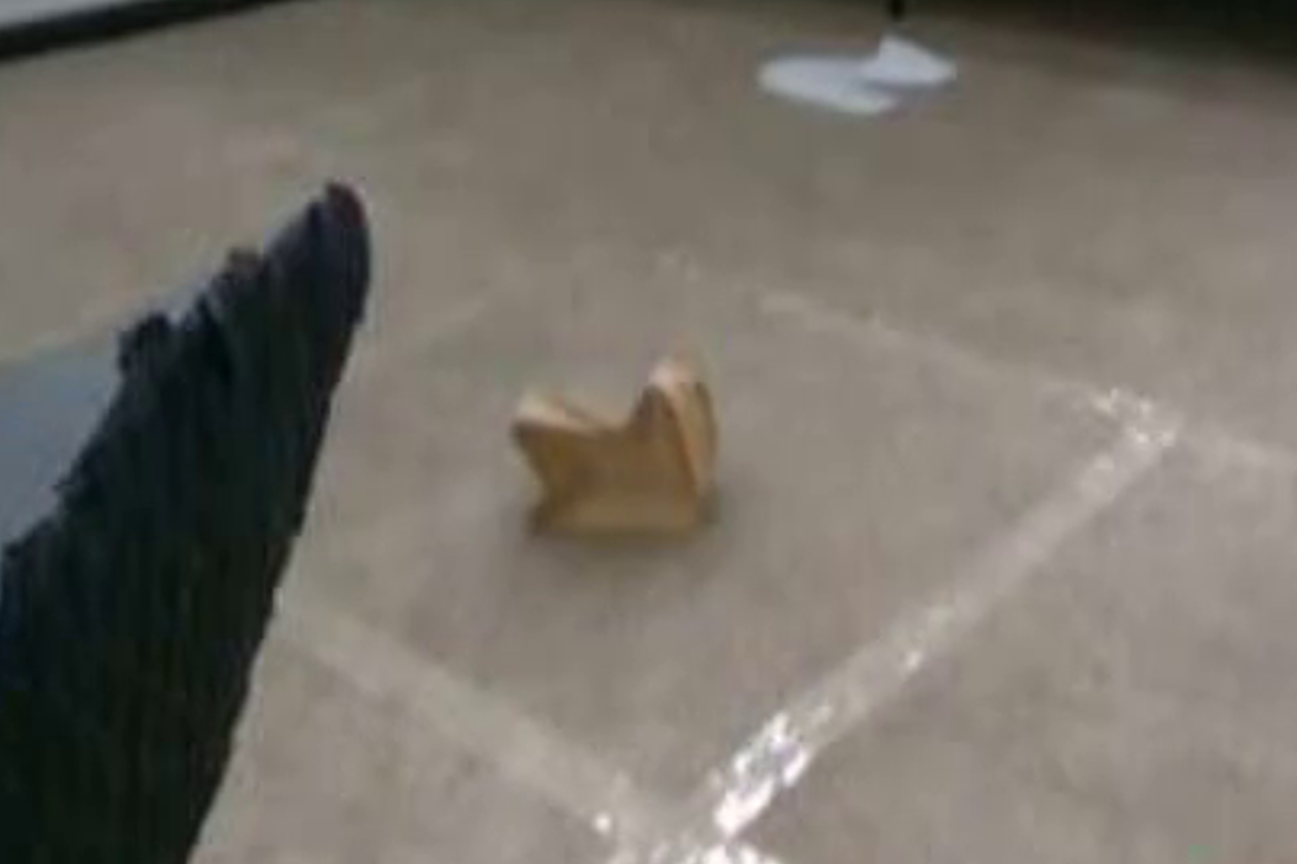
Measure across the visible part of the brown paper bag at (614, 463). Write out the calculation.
Physical span ≈ 13.8 cm
Edges: (535, 483), (716, 439)
Apparent span = √((716 - 535)² + (483 - 439)²) = 186 px
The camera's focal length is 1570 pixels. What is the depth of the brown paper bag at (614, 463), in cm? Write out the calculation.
Distance from the camera = focal length · physical span / apparent span = 1570 · 13.8 / 186 = 116.5 cm
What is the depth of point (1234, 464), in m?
1.28
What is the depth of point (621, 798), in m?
0.92
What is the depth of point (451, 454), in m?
1.30
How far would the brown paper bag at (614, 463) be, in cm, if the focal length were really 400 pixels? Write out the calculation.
Distance from the camera = focal length · physical span / apparent span = 400 · 13.8 / 186 = 29.7 cm
